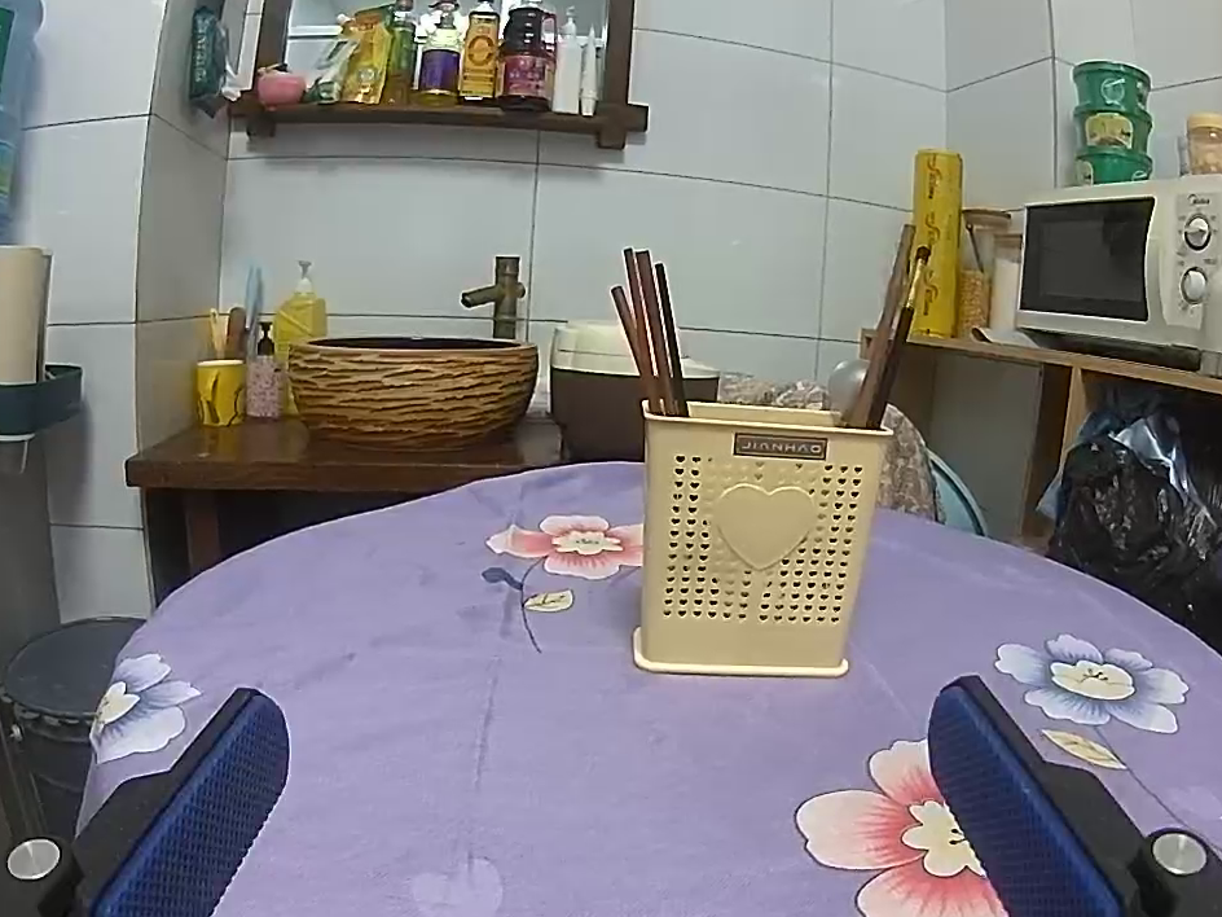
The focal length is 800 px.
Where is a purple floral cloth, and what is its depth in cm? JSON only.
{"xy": [607, 889], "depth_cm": 27.6}
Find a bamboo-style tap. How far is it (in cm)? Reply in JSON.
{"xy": [499, 285], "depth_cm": 134.4}
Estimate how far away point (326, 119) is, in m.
1.290
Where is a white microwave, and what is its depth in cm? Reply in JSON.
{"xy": [1125, 268], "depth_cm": 96.3}
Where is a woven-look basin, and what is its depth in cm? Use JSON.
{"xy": [414, 384], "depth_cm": 102.1}
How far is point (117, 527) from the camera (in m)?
0.999
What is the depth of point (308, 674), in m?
0.421
